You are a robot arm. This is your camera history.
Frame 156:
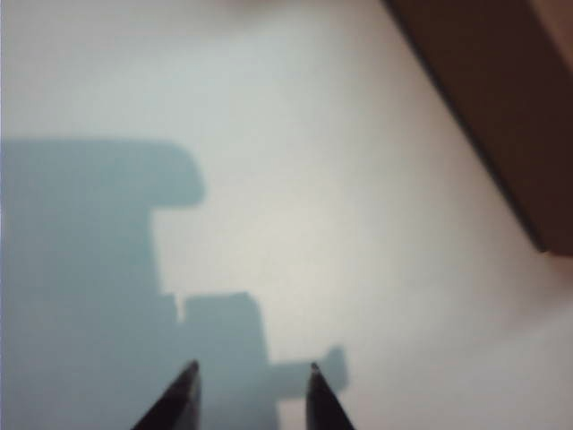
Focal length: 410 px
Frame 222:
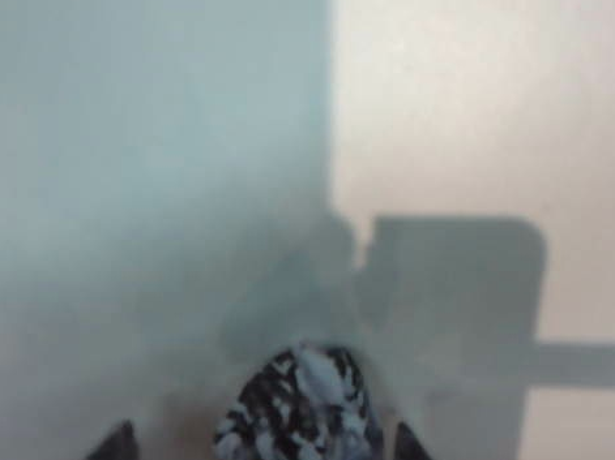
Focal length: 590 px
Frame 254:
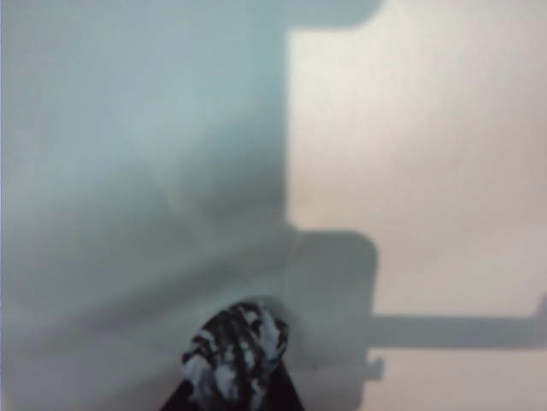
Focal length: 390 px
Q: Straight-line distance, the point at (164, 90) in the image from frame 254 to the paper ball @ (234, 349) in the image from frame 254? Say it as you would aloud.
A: six centimetres
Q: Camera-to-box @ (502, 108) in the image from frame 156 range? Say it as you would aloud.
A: seventeen centimetres
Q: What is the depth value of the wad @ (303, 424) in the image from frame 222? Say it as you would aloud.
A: ten centimetres
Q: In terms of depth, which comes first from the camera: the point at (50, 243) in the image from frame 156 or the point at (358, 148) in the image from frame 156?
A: the point at (50, 243) in the image from frame 156
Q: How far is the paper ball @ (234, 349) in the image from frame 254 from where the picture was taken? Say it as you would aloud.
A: eight centimetres
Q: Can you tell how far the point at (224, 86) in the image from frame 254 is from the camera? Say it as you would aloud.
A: eight centimetres
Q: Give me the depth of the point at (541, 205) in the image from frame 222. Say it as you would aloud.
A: ten centimetres
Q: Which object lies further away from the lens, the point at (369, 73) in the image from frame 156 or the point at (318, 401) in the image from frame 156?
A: the point at (369, 73) in the image from frame 156
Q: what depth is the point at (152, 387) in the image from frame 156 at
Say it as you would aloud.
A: seventeen centimetres
